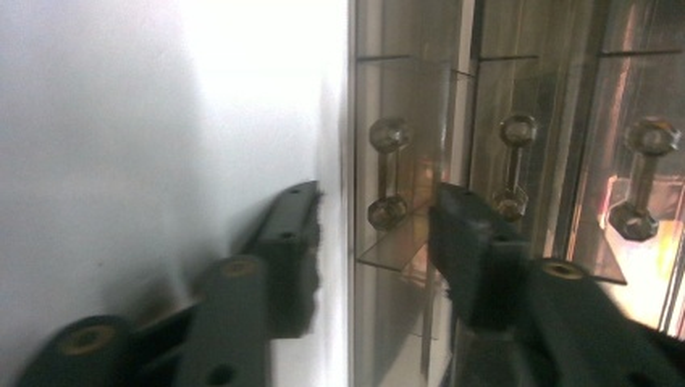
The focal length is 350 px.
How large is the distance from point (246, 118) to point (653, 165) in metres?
0.12

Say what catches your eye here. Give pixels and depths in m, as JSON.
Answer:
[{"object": "drawer handle", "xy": [388, 173], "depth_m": 0.102}]

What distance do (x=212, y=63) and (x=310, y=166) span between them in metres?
0.04

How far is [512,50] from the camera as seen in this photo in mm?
115

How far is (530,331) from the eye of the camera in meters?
0.06

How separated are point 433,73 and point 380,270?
0.206 ft

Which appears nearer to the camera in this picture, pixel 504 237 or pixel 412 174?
pixel 504 237

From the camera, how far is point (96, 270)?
0.06 metres

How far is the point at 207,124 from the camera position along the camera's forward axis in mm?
71

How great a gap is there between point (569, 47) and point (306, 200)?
0.10m

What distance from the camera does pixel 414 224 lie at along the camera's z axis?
10.3 centimetres

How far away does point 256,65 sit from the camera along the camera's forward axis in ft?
0.26

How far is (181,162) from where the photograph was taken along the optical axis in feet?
0.22

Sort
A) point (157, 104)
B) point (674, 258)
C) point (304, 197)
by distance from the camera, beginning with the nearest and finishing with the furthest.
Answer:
point (157, 104) → point (304, 197) → point (674, 258)

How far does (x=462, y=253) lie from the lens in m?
0.08

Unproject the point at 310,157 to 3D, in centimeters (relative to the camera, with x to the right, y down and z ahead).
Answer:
(-0.9, -1.0, 10.2)

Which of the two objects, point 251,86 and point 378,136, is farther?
point 378,136

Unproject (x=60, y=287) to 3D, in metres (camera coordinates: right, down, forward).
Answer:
(-0.042, 0.014, 0.052)
